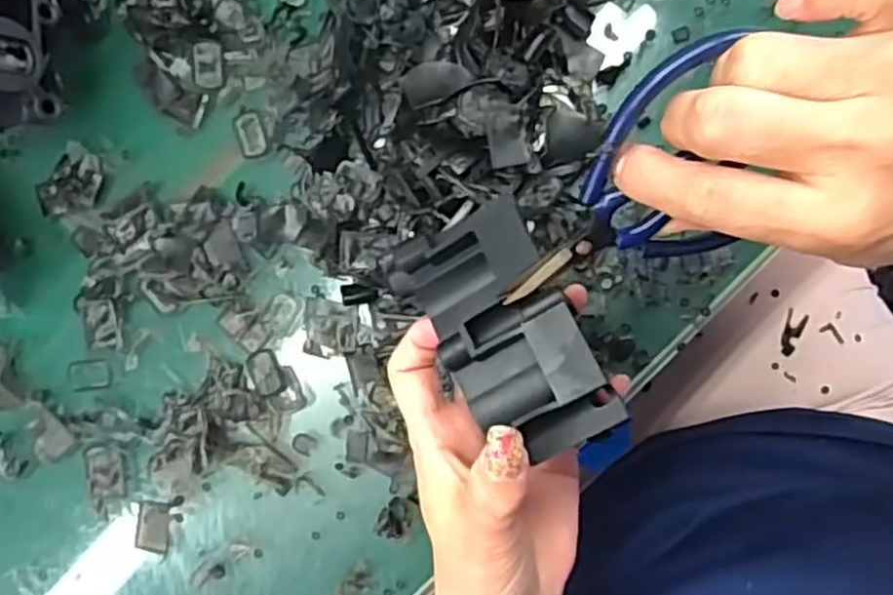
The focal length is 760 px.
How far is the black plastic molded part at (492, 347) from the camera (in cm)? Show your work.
Endpoints: (443, 231), (564, 453)
True size: about 9.2 cm
Apparent size = sqrt((564 - 443)^2 + (453 - 231)^2) = 253 px
Depth = focal length * true size / apparent size = 760 * 9.2 / 253 = 27.6 cm
